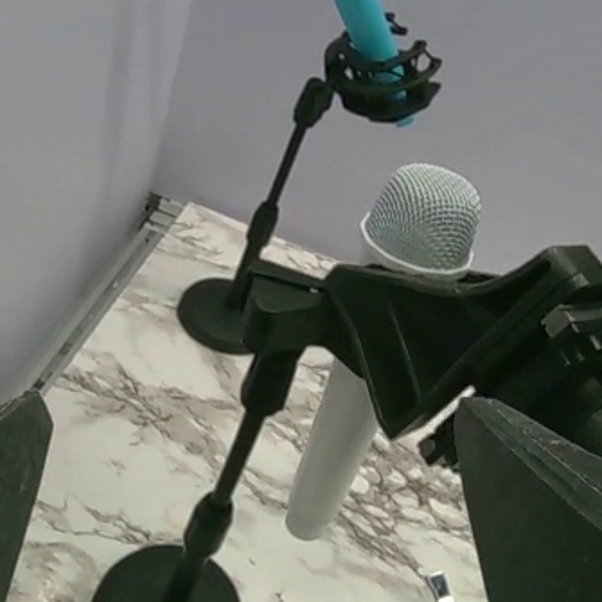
the white microphone at pixel 419,227 offset from gripper (L/R) (mm)	60 right
approach-axis distance from the gripper tips to the white microphone at pixel 419,227 (mm)	132
